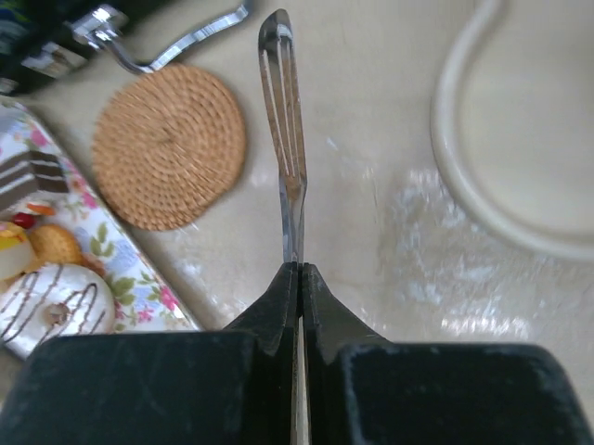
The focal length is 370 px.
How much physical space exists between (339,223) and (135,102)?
0.540ft

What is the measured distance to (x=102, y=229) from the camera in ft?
0.895

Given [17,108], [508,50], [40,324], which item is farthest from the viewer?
[17,108]

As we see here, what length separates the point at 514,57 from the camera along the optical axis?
20.1 cm

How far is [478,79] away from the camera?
20.4cm

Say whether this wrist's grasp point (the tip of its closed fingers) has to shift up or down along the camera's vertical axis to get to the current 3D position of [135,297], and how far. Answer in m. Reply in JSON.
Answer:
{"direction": "down", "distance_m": 0.034}

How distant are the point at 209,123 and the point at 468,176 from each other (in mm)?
162

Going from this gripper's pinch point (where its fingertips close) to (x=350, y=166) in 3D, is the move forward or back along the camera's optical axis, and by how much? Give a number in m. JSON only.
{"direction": "forward", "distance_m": 0.084}

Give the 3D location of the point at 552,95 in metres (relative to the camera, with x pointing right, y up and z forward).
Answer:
(0.139, 0.074, 0.201)

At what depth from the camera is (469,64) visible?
20.0cm

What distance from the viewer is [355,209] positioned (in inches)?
9.28

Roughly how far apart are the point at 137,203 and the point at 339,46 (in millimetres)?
173

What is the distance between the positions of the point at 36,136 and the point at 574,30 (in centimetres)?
36.3

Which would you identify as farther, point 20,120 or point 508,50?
point 20,120

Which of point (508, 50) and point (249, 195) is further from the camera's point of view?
point (249, 195)

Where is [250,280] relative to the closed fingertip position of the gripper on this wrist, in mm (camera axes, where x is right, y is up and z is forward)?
(-37, -19, 107)

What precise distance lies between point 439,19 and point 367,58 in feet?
0.152

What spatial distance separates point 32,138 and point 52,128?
0.019 metres

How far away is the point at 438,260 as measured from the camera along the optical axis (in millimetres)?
228

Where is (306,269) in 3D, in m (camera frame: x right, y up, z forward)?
(0.001, -0.015, 0.135)

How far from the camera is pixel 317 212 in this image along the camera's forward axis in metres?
0.241

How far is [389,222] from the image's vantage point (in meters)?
0.232

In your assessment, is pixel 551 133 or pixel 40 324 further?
pixel 40 324

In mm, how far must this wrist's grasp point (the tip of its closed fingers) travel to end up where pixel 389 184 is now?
107

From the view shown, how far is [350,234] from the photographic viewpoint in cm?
23.8

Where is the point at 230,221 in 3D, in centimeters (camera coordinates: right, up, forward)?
(-5.1, 0.5, 25.4)

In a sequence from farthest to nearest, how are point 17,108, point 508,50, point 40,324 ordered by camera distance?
point 17,108 > point 40,324 > point 508,50
